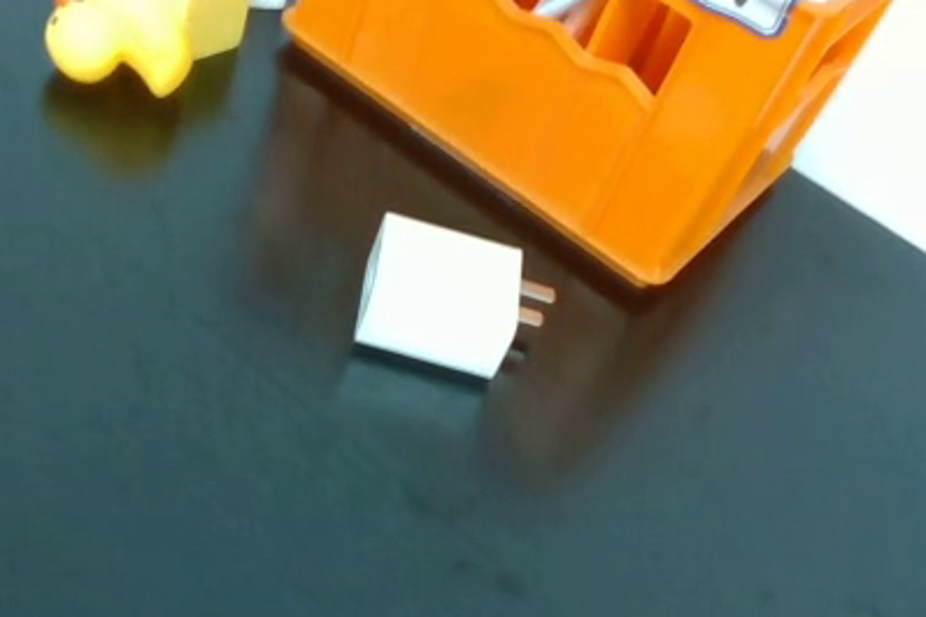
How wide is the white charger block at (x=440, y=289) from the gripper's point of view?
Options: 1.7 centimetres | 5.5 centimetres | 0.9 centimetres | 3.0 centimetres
5.5 centimetres
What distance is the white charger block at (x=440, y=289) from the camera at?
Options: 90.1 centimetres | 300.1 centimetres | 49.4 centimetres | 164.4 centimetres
49.4 centimetres
